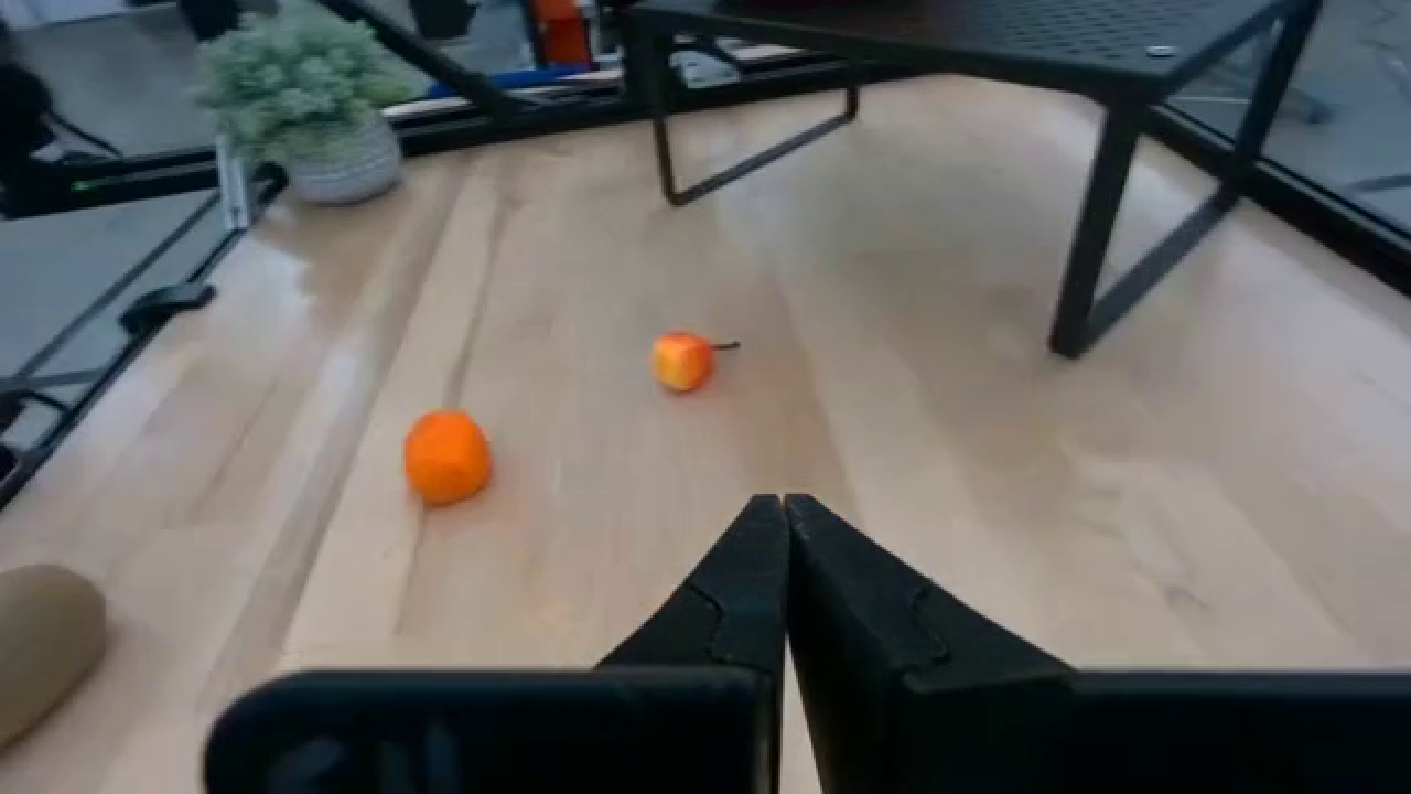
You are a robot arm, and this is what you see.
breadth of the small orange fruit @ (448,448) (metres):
0.037
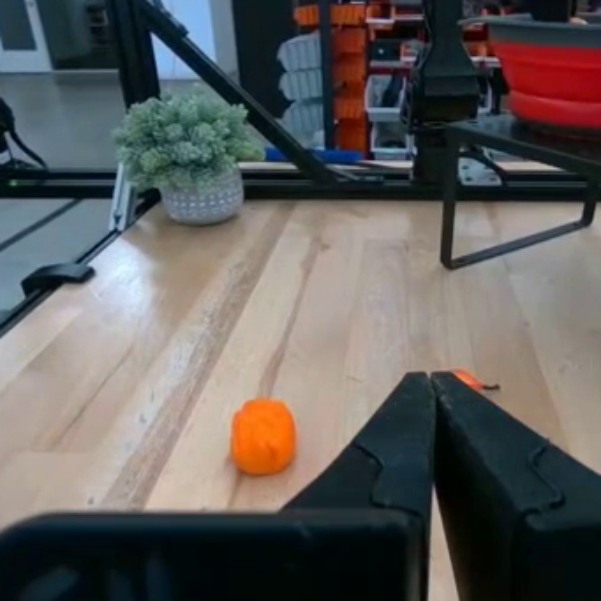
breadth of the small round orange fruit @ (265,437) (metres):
0.035
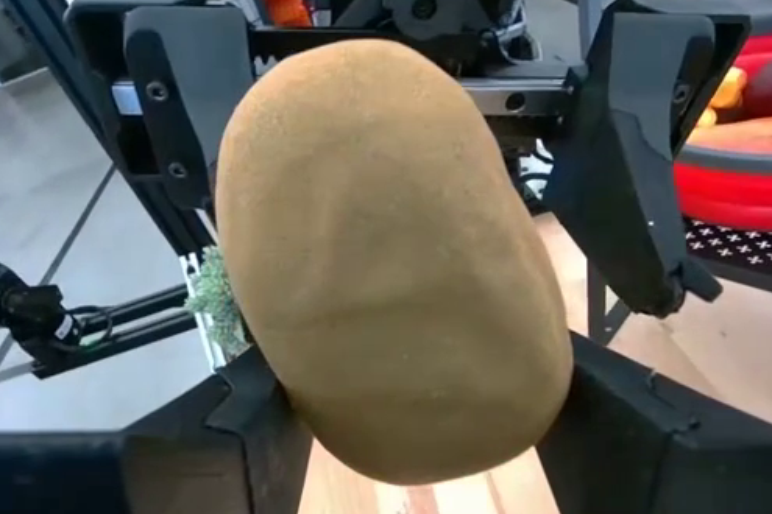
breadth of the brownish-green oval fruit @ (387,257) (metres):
0.042
